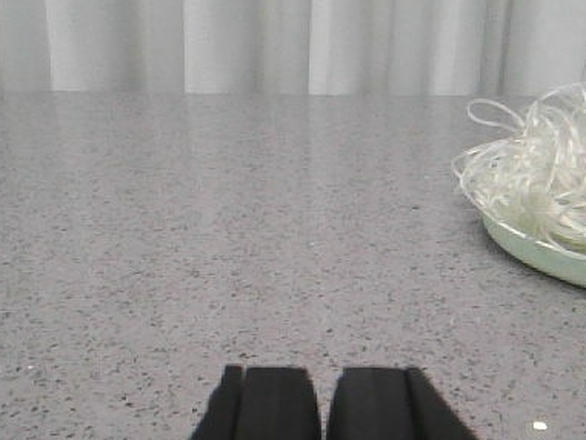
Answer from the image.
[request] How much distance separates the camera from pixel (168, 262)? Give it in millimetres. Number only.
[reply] 388
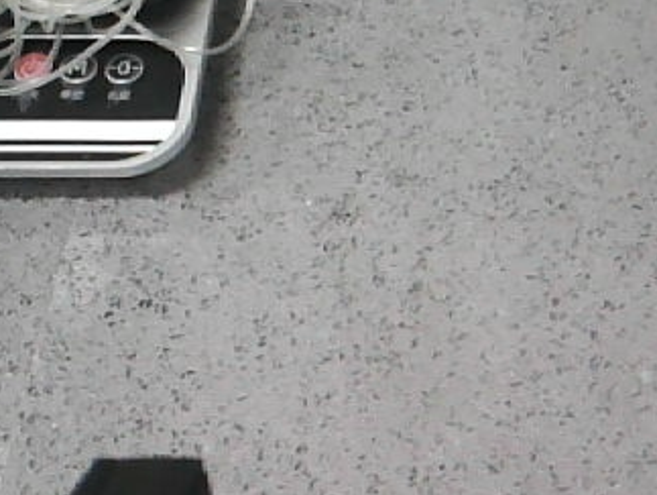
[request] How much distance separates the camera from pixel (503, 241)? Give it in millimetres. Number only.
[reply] 303
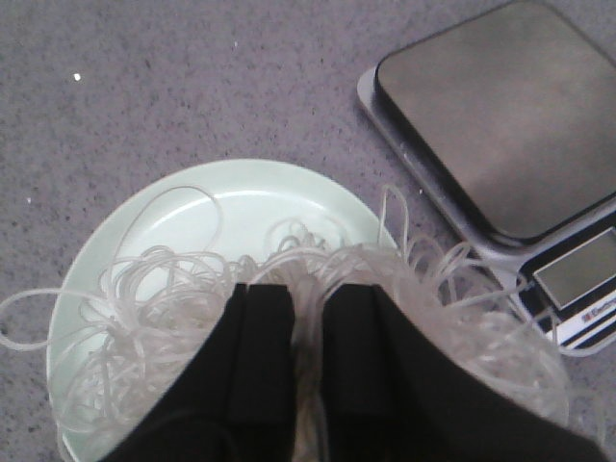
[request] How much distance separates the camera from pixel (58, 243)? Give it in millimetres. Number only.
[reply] 279
